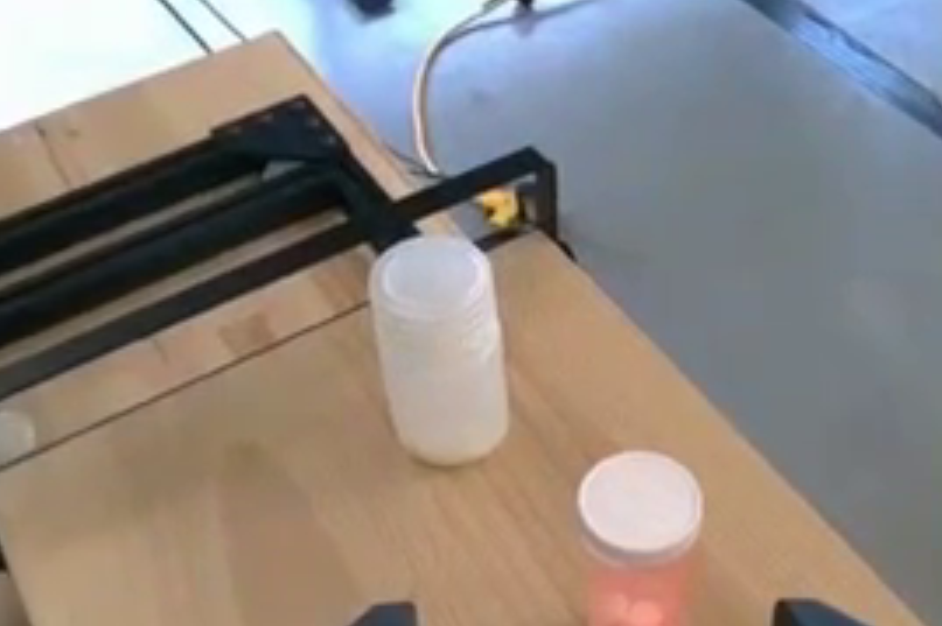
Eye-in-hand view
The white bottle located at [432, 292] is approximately 34 millimetres in width.
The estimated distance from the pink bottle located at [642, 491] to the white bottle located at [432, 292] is 83 millimetres.
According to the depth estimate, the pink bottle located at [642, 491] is 242 millimetres from the camera.
